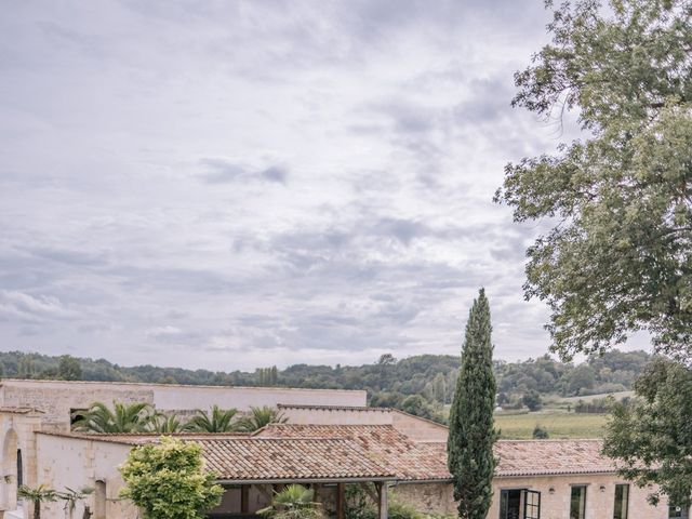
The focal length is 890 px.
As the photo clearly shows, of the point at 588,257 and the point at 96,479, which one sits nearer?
the point at 588,257

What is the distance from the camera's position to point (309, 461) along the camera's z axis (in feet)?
70.4

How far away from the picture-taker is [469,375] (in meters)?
25.9

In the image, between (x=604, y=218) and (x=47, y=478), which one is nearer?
(x=604, y=218)

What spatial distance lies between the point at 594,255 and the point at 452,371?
5973 cm

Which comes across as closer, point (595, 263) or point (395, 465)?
point (595, 263)

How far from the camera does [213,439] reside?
70.6ft

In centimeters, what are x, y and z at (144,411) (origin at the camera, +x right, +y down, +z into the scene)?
(-725, 546, 3192)

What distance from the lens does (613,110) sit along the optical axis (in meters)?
17.1

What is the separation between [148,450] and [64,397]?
13.6m

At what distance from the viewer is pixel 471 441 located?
2523 cm

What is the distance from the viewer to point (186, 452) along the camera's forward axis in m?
18.5

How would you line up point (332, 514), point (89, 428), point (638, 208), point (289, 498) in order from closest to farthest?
point (638, 208), point (289, 498), point (332, 514), point (89, 428)

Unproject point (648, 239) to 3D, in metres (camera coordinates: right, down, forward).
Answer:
(5.41, -0.36, 15.91)

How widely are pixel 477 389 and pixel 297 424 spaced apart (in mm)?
6608

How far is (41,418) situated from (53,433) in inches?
119

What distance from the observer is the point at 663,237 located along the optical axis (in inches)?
635

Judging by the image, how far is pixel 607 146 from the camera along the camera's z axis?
16359 mm

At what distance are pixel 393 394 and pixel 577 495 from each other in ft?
104

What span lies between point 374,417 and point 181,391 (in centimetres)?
814

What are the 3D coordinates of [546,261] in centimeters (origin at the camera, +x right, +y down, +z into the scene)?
(405, 3, 1792)

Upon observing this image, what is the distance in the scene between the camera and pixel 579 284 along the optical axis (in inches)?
668

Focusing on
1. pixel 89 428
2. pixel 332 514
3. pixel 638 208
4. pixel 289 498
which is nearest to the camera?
pixel 638 208
